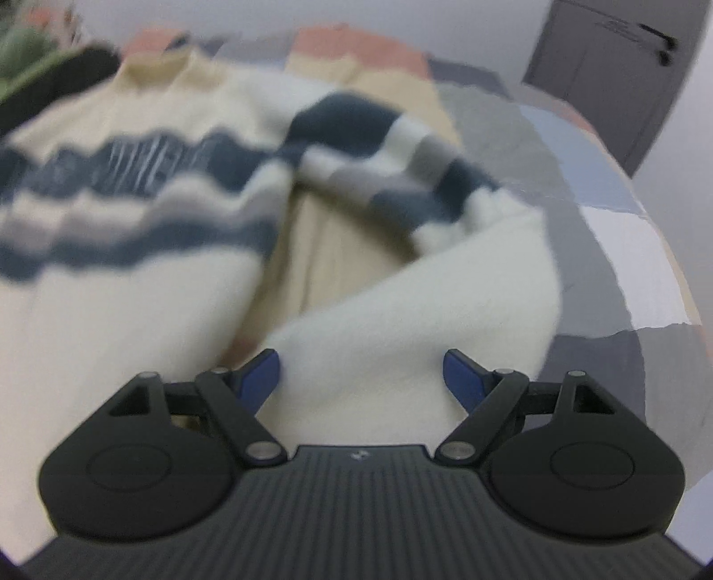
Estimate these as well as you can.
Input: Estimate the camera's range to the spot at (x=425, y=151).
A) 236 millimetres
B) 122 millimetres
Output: A) 236 millimetres
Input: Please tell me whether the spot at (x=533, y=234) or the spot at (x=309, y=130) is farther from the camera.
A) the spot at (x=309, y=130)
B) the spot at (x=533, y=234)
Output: A) the spot at (x=309, y=130)
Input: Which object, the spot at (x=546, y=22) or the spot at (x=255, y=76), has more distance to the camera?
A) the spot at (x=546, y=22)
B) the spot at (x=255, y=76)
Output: A) the spot at (x=546, y=22)
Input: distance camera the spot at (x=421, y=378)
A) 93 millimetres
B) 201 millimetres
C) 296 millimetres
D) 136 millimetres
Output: D) 136 millimetres
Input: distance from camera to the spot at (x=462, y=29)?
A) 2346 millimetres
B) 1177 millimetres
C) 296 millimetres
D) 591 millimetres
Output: B) 1177 millimetres
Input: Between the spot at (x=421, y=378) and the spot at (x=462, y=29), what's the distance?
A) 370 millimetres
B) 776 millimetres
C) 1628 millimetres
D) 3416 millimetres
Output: C) 1628 millimetres
